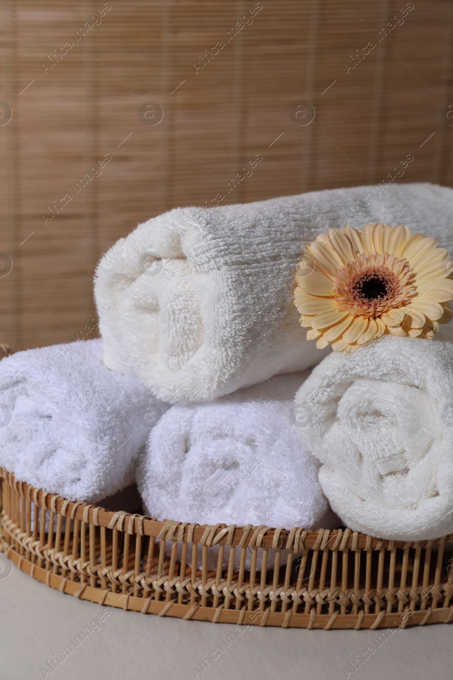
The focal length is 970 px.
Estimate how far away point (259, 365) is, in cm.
54.1
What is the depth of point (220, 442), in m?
0.54
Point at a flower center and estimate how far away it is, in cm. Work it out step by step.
Pixel: (373, 285)
Opposite edges: (335, 294), (411, 274)
Size in the image = sqrt((411 - 335)^2 + (294 - 274)^2) = 79 px
True size ≈ 4.3 cm
Depth = focal length * true size / size in the image = 970 * 4.3 / 79 = 52.8 cm
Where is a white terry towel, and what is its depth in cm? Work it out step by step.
Pixel: (234, 463)
Opposite edges: (139, 460), (317, 464)
Size in the image = sqrt((317 - 139)^2 + (464 - 460)^2) = 178 px
True size ≈ 10.0 cm
Depth = focal length * true size / size in the image = 970 * 10.0 / 178 = 54.5 cm
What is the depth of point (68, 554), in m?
0.55
